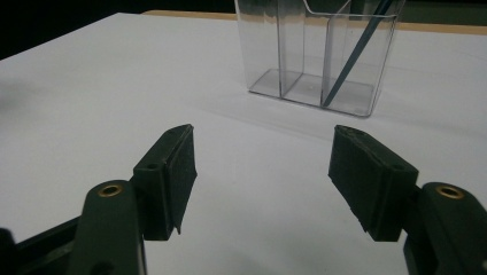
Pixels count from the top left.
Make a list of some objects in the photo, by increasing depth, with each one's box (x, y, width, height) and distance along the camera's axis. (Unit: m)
1. dark blue pencil: [323, 0, 70, 107]; 0.184 m
2. clear plastic pen holder: [235, 0, 169, 117]; 0.199 m

